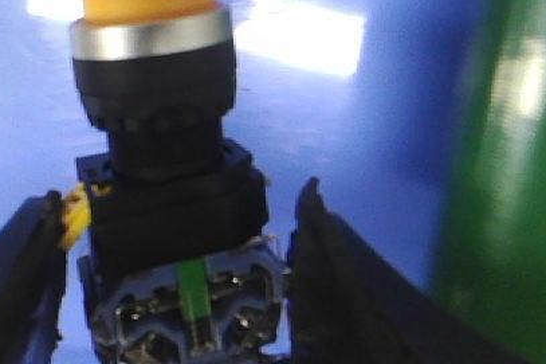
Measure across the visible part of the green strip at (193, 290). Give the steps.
Actual size ≈ 1.1 cm
Edges: (190, 260), (197, 317)
Size in pixels = √((197 − 190)² + (317 − 260)²) = 57 px
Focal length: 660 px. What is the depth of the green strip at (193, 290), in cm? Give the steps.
Distance = focal length × actual size / size in pixels = 660 × 1.1 / 57 = 12.7 cm
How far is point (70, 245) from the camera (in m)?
0.118
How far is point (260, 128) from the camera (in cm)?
20.8
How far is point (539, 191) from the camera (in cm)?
15.0
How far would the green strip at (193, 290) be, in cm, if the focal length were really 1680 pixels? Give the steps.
Distance = focal length × actual size / size in pixels = 1680 × 1.1 / 57 = 32.4 cm
